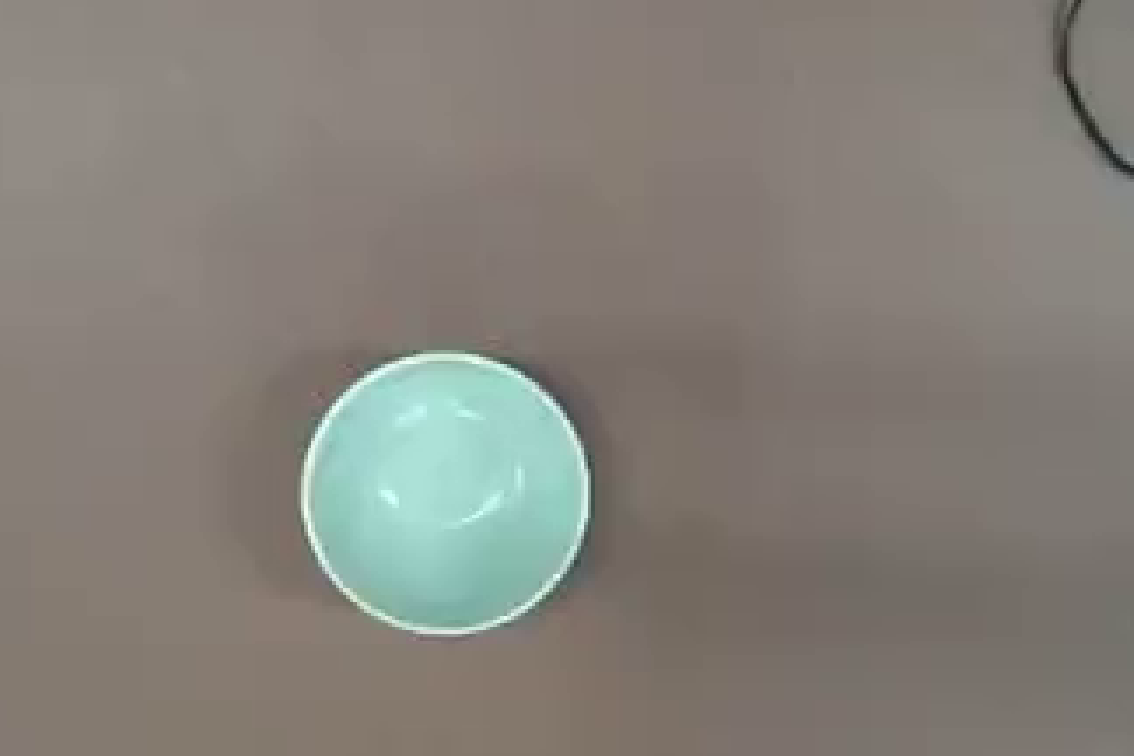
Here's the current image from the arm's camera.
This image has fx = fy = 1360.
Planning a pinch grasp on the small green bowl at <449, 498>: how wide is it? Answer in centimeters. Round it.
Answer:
12cm
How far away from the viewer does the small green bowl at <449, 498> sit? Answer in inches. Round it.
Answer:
24in
